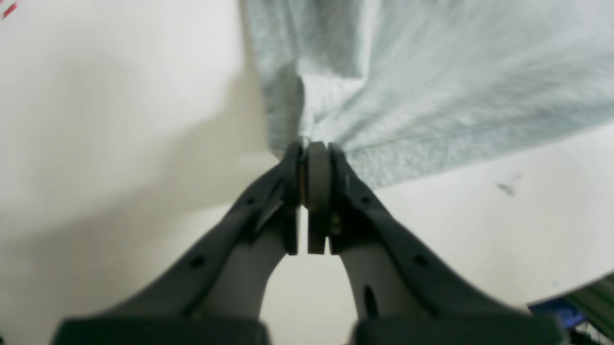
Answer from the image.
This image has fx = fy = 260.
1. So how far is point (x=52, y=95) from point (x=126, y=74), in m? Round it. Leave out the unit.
0.07
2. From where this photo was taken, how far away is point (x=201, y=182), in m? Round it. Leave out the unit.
0.20
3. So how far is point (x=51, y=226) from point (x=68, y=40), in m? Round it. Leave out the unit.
0.16
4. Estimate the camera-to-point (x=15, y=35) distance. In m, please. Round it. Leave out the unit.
0.20
